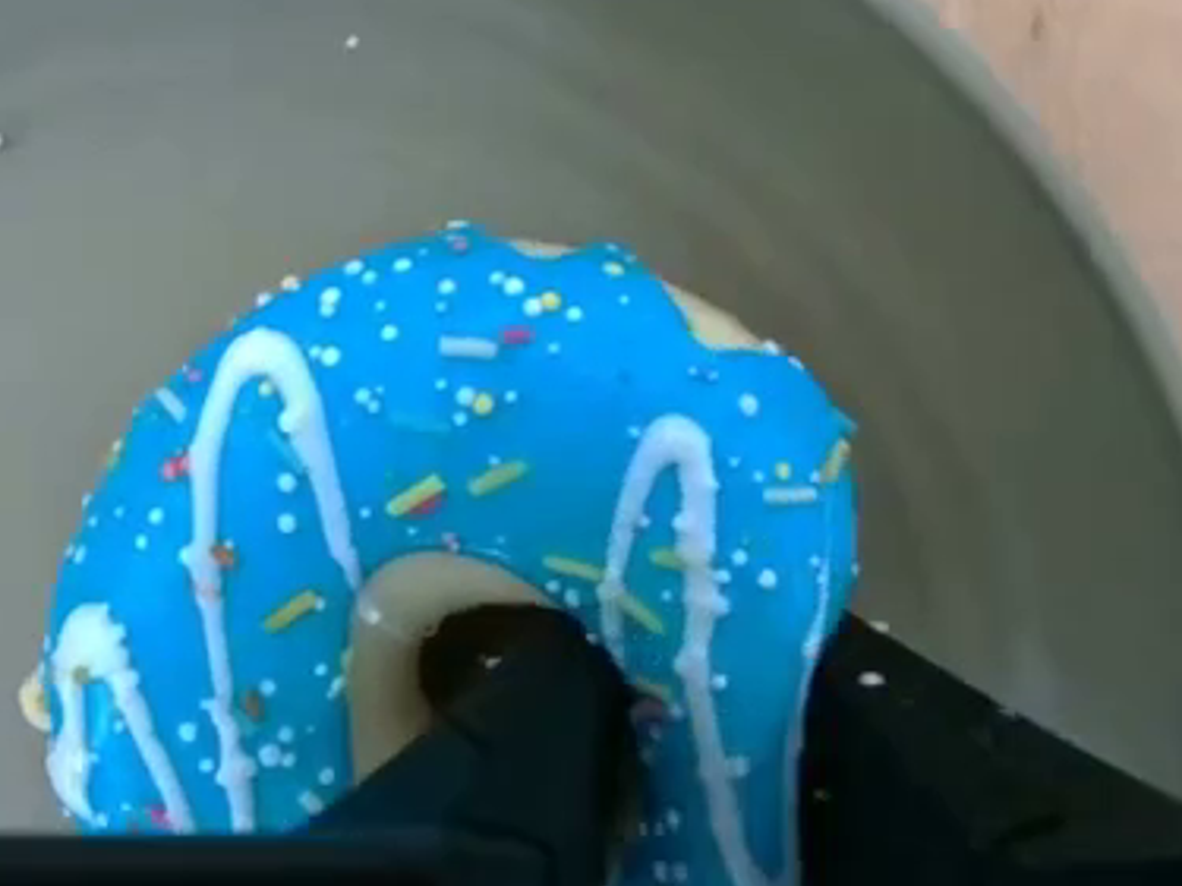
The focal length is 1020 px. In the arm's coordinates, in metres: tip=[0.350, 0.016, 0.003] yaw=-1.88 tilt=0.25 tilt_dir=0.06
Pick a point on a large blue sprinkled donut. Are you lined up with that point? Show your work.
Large blue sprinkled donut: pixel (461, 477)
Where the gripper would land: (689, 624)
Gap right in the picture ≈ -0.019 m
Gap up in the picture ≈ 0.019 m
Picture right, in the arm's axes = (cos(yaw), sin(yaw)) = (cos(-1.88), sin(-1.88)) = (-0.304, -0.953)
Picture up, in the arm's axes = (-sin(yaw), cos(yaw)) = (0.953, -0.304)
Move = gap right × picture right + gap up × picture up = -0.019 × (-0.304, -0.953) + 0.019 × (0.953, -0.304) = (0.024, 0.012) m
New position = tip + move = (0.350, 0.016) + (0.024, 0.012) = (0.374, 0.028) m
Distance to move = √(0.024² + 0.012²) = 0.027 m
Lined up (within 0.02 m)? 0.027 ≥ 0.02, so no
